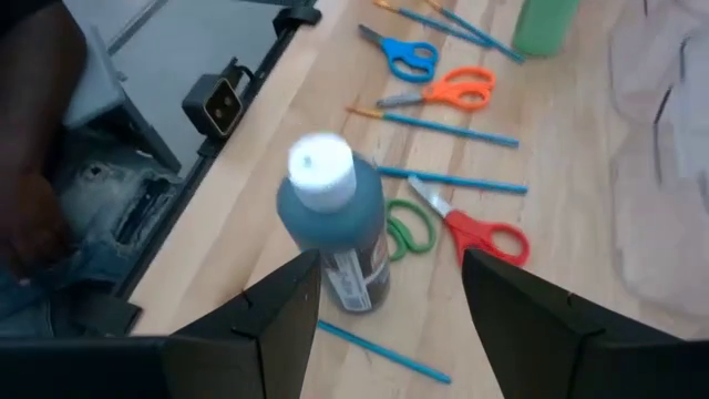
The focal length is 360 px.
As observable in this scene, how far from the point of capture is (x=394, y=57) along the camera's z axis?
39.9 centimetres

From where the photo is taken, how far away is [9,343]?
0.035 m

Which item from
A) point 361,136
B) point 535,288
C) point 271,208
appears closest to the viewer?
point 535,288

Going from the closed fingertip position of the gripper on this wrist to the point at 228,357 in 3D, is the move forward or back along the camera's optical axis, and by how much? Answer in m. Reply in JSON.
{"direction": "back", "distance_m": 0.061}

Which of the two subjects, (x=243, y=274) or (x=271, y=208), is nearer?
(x=243, y=274)

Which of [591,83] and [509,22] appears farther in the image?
[509,22]

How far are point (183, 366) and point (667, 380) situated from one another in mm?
57

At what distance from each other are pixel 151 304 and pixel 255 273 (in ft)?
0.282

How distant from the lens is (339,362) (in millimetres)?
248

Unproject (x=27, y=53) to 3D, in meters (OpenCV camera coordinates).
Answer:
(-0.454, -0.203, 0.490)

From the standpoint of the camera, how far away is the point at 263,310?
0.067m

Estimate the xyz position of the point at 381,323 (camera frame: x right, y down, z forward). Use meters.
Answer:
(0.018, 0.088, 0.259)

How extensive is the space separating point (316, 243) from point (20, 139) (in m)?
0.537

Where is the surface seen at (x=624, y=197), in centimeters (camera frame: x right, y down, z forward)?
(22.0, -0.3, 29.1)

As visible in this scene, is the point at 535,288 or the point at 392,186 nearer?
the point at 535,288

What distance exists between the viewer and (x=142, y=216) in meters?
0.574

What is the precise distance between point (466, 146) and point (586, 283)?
148 millimetres

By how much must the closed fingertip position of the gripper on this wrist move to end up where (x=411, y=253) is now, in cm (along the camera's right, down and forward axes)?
(3.3, 2.3, 17.5)

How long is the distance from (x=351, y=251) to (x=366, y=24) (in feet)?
1.209

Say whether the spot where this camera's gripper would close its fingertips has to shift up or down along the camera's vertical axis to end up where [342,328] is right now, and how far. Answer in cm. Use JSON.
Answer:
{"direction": "down", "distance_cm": 7.4}

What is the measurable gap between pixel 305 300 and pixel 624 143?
35.1 centimetres

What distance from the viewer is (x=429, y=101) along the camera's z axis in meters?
0.364

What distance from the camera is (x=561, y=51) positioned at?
0.385 m

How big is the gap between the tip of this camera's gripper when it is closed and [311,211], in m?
0.054

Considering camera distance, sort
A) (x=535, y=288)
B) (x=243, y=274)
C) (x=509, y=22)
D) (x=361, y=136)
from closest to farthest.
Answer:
1. (x=535, y=288)
2. (x=243, y=274)
3. (x=361, y=136)
4. (x=509, y=22)

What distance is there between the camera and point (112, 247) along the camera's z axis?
566 mm

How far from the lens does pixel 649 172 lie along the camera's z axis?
0.300 meters
